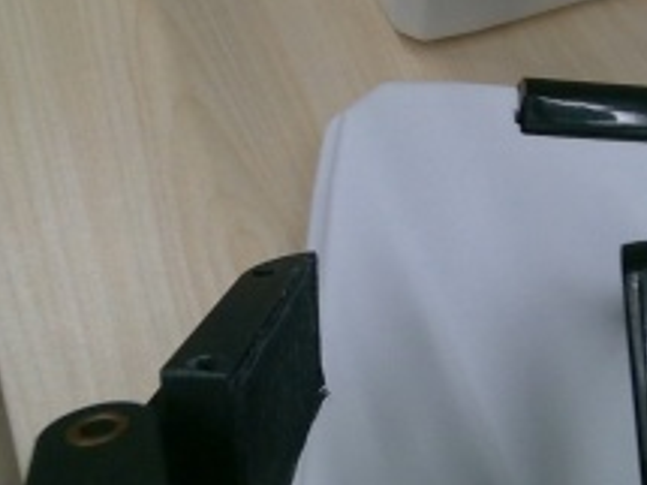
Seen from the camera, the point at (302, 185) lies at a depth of 20.9 centimeters.
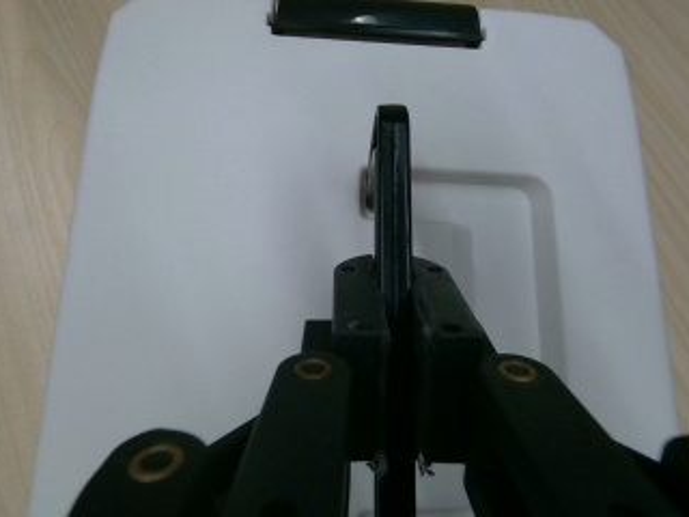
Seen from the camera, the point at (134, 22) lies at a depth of 13.3 centimeters.
